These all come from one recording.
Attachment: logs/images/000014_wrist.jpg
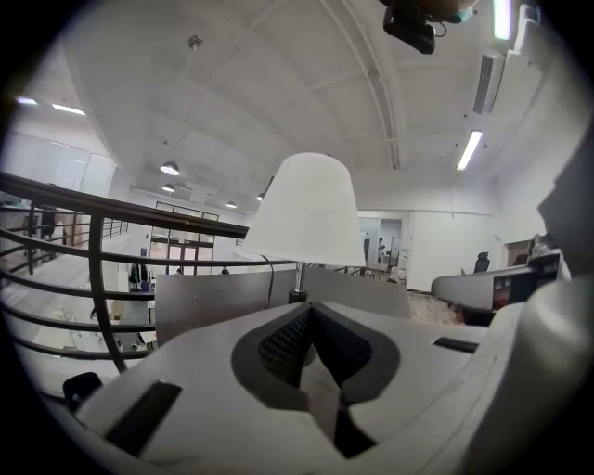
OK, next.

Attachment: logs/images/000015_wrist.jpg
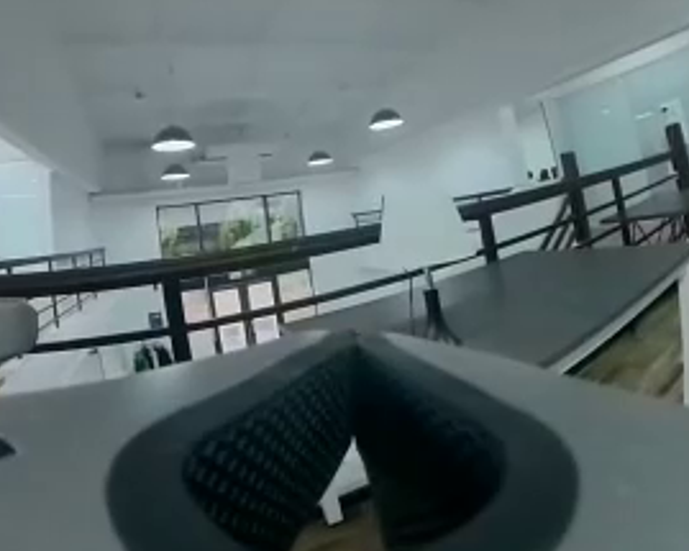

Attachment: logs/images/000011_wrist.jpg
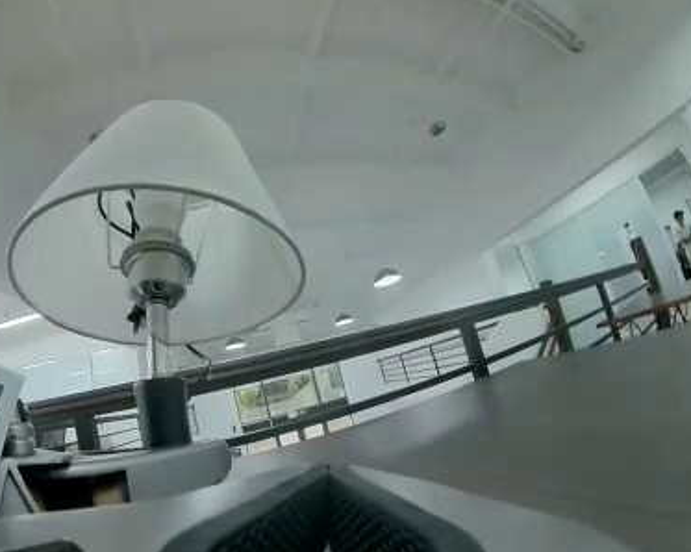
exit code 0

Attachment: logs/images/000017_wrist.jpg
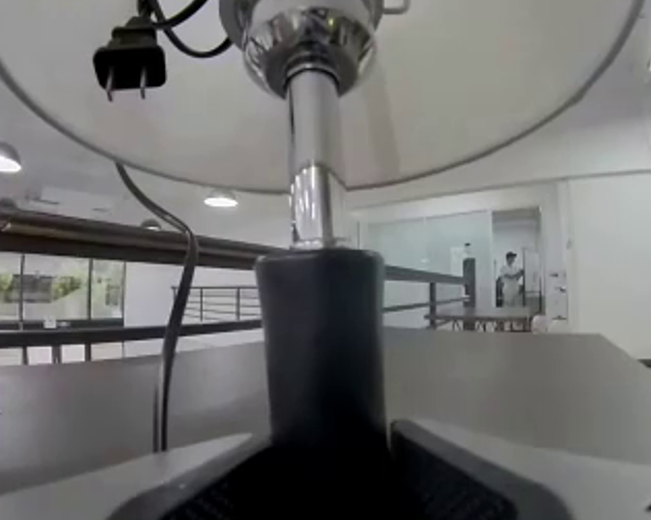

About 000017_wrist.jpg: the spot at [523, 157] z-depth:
3.34 m
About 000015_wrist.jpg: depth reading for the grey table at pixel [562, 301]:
1.04 m
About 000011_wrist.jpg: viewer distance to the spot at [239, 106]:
2.62 m
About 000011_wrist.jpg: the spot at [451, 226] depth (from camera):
4.96 m
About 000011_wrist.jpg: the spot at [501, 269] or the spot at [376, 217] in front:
The spot at [501, 269]
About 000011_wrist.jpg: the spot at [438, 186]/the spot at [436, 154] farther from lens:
The spot at [438, 186]
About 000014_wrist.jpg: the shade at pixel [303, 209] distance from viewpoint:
0.18 m
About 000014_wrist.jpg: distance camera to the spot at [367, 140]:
2.89 m
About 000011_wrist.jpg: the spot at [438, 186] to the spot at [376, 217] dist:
1.26 m
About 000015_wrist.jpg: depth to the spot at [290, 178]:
7.04 m
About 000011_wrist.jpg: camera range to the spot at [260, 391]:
7.59 m
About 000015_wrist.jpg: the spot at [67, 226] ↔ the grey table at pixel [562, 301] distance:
6.61 m
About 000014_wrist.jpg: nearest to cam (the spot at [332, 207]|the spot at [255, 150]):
The spot at [332, 207]
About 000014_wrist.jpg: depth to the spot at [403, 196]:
3.27 m
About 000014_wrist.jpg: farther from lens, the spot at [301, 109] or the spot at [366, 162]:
The spot at [366, 162]
